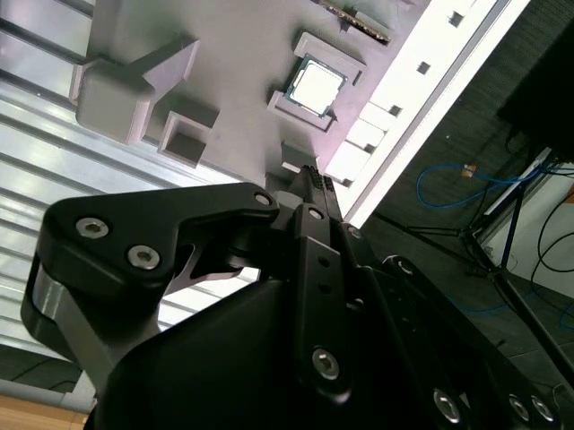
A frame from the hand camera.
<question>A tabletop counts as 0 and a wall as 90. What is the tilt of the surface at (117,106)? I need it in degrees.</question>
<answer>1</answer>
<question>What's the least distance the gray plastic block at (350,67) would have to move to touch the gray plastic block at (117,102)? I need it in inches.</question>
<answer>3</answer>
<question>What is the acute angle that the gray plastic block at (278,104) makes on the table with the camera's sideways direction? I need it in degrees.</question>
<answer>26</answer>
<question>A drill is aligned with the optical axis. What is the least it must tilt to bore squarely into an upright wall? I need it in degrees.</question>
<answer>56</answer>
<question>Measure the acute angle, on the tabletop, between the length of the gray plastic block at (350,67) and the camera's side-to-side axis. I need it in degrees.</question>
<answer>28</answer>
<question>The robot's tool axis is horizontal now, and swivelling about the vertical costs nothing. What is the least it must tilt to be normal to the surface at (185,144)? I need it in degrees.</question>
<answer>3</answer>
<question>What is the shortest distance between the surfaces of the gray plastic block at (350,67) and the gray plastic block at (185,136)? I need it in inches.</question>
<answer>3</answer>
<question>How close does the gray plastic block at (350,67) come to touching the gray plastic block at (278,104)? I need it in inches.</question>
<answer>1</answer>
